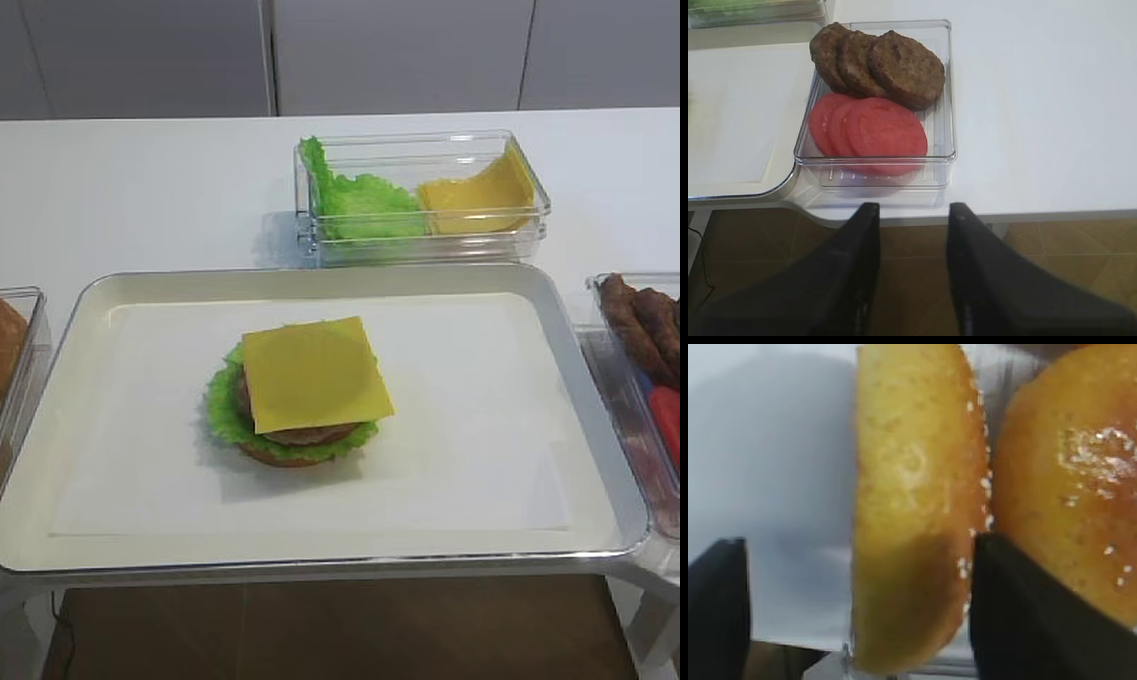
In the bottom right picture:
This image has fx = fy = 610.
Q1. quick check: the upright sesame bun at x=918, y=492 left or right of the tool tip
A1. right

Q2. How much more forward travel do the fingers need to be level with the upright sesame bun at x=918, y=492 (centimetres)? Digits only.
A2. 1.2

